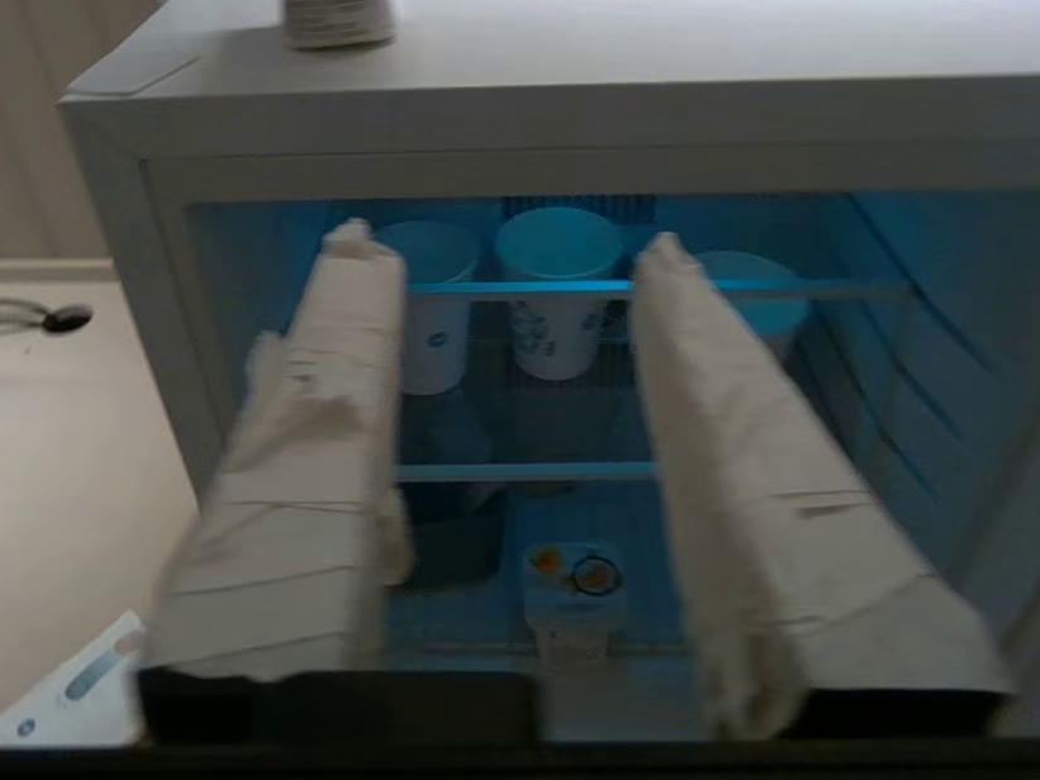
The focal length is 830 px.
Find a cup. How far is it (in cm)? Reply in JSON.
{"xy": [574, 604], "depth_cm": 50.1}
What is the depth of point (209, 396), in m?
0.344
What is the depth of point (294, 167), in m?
0.271
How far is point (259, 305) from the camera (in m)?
0.367
